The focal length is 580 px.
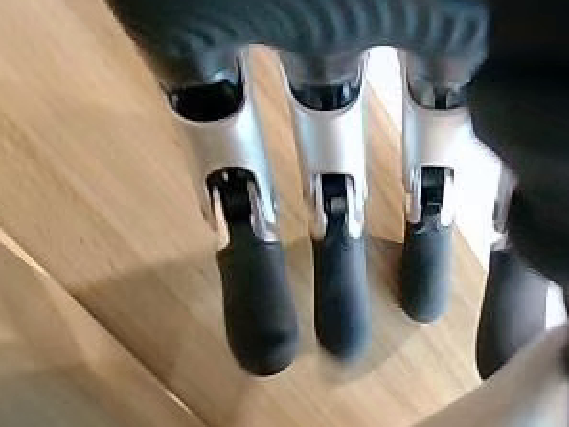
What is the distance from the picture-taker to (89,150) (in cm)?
10.5

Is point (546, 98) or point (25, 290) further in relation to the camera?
point (25, 290)

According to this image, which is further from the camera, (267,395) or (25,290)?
(267,395)

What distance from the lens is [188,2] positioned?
71 mm

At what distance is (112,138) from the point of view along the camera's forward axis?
105 mm

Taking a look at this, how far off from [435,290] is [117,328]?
67 mm

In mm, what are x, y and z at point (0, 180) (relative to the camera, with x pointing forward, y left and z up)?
(103, 45, 4)

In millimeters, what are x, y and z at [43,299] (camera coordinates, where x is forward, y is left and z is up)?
(100, 39, -15)

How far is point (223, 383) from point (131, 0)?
0.080 m

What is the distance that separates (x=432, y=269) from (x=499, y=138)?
75mm

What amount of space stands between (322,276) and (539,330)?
0.152 ft

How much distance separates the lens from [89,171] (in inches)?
4.15

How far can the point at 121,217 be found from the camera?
0.107 metres

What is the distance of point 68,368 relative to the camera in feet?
0.310

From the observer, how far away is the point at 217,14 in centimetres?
7.2

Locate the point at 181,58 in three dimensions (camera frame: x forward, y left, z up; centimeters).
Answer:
(8.5, 1.3, 2.0)

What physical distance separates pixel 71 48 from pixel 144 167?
0.020 metres

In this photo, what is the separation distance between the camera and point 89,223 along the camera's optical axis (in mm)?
106

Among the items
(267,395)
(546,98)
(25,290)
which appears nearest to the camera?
(546,98)

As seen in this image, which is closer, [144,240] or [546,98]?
[546,98]

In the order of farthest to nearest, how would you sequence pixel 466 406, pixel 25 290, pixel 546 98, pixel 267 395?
pixel 267 395 > pixel 25 290 > pixel 466 406 > pixel 546 98

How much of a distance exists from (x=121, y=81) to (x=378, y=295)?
0.221 feet

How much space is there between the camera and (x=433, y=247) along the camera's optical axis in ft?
0.397
